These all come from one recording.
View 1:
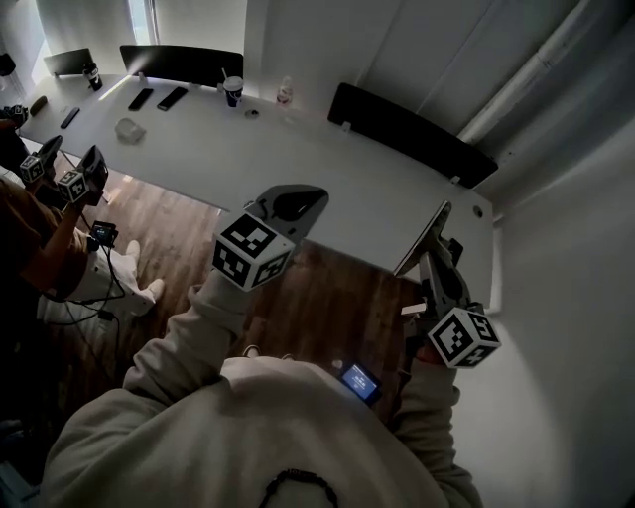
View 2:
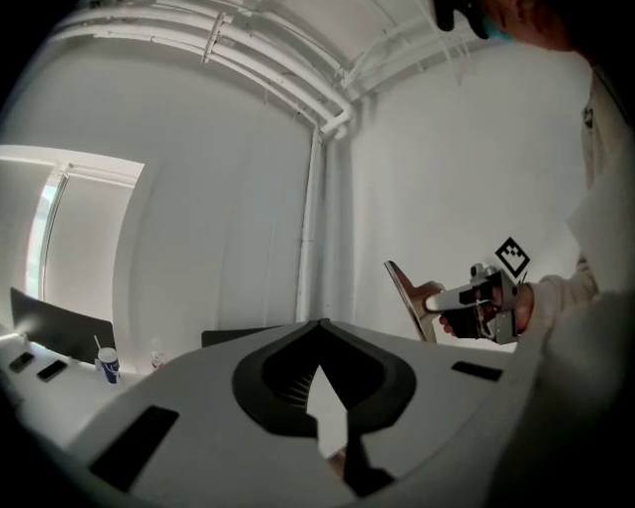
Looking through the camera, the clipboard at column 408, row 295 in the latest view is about 217 mm away.
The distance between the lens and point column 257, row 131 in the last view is 912 mm.
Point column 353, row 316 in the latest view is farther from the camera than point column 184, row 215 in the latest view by 636 mm.
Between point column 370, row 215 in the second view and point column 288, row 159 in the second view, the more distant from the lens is point column 370, row 215 in the second view.
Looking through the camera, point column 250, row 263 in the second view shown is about 861 mm away.
